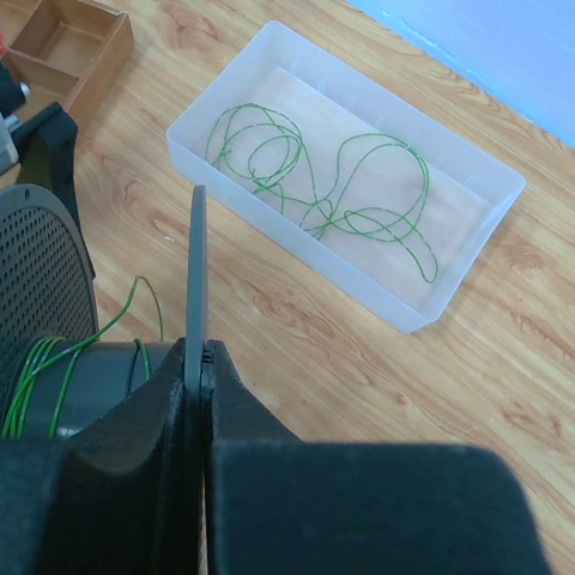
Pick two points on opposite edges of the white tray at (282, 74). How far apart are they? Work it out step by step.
Actual span ≈ 18.4 cm
Edge pixels: (287, 249), (389, 92)
Apparent span = √((389 - 287)² + (249 - 92)²) = 187 px
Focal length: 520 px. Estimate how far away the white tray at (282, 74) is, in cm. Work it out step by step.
Distance from the camera = focal length × actual span / apparent span = 520 × 18.4 / 187 = 51.2 cm
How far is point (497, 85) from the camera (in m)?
0.551
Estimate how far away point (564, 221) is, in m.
0.516
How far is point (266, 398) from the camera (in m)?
0.460
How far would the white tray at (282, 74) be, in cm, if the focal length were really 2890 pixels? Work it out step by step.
Distance from the camera = focal length × actual span / apparent span = 2890 × 18.4 / 187 = 284.4 cm
